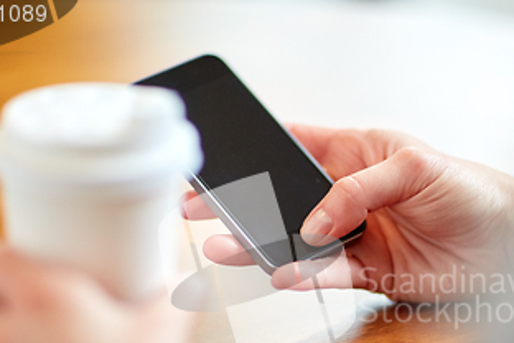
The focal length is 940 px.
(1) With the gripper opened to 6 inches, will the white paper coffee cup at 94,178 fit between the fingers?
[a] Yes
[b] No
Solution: [a] Yes
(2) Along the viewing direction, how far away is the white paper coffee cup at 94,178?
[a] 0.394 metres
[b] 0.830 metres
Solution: [a] 0.394 metres
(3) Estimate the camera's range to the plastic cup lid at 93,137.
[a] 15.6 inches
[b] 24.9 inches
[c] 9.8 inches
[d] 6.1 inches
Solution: [a] 15.6 inches
